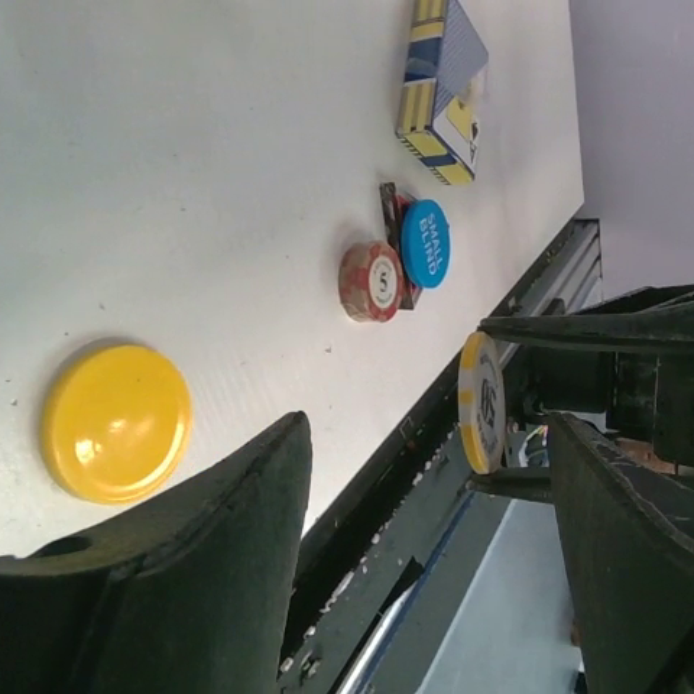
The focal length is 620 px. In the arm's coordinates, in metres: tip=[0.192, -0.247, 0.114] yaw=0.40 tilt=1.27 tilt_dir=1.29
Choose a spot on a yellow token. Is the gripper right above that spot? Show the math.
Yellow token: at (119, 411)
Spot straight below the gripper: (132, 399)
Gap right in the image ≈ -0.005 m
Gap up in the image ≈ -0.003 m
Image right, in the arm's axes = (cos(yaw), sin(yaw)) = (cos(0.40), sin(0.40)) = (0.921, 0.389)
Image up, in the arm's axes = (-sin(yaw), cos(yaw)) = (-0.389, 0.921)
Move = gap right × image right + gap up × image up = -0.005 × (0.921, 0.389) + (-0.003) × (-0.389, 0.921) = (-0.003, -0.005) m
Goal = tip + move = (0.192, -0.247) + (-0.003, -0.005) = (0.189, -0.252) m
Length of the move = √((-0.003)² + (-0.005)²) = 0.006 m
Lined up (within 0.02 m)? 0.006 < 0.02, so yes
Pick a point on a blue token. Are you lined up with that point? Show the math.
Blue token: at (425, 227)
Spot straight below the gripper: (132, 399)
Gap right in the image ≈ 0.179 m
Gap up in the image ≈ 0.076 m
Image right, in the arm's axes = (cos(yaw), sin(yaw)) = (cos(0.40), sin(0.40)) = (0.921, 0.389)
Image up, in the arm's axes = (-sin(yaw), cos(yaw)) = (-0.389, 0.921)
Move = gap right × image right + gap up × image up = 0.179 × (0.921, 0.389) + 0.076 × (-0.389, 0.921) = (0.135, 0.140) m
Goal = tip + move = (0.192, -0.247) + (0.135, 0.140) = (0.327, -0.107) m
Length of the move = √(0.135² + 0.140²) = 0.194 m
Lined up (within 0.02 m)? 0.194 ≥ 0.02, so no
